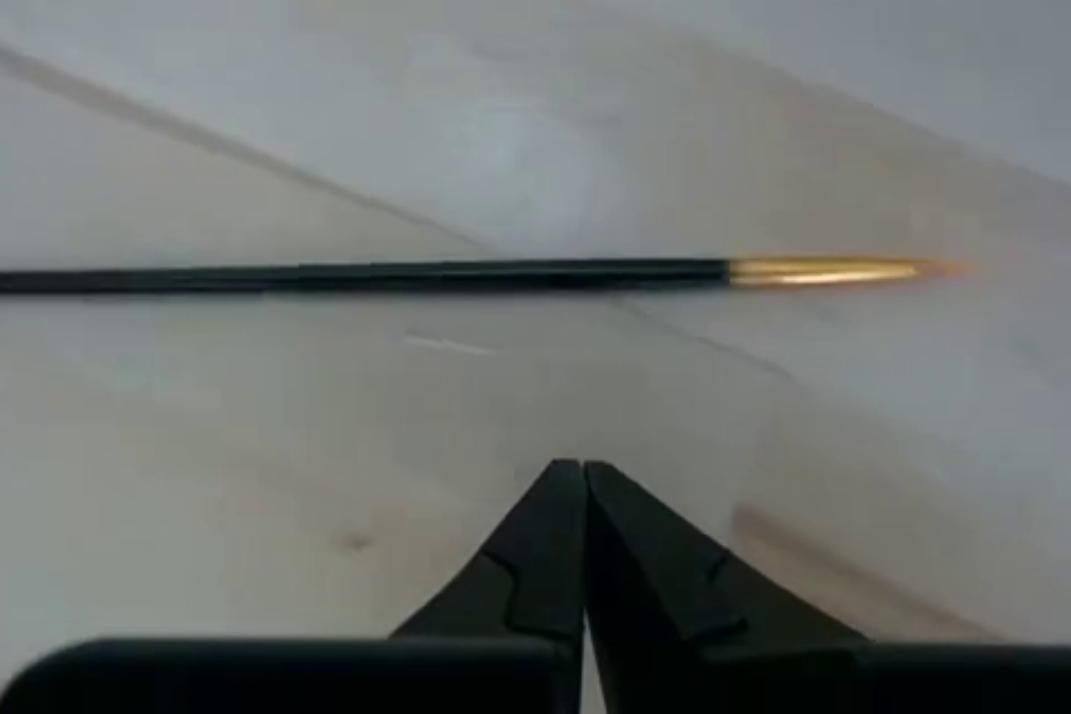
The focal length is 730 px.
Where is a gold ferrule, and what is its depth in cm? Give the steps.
Pixel: (807, 272)
Edges: (730, 272), (944, 272)
Apparent size = 944 - 730 = 214 px
Physical size ≈ 3.0 cm
Depth = focal length · physical size / apparent size = 730 · 3.0 / 214 = 10.2 cm
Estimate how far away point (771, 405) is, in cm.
9.8
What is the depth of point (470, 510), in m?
0.10
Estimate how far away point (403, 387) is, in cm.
9.7
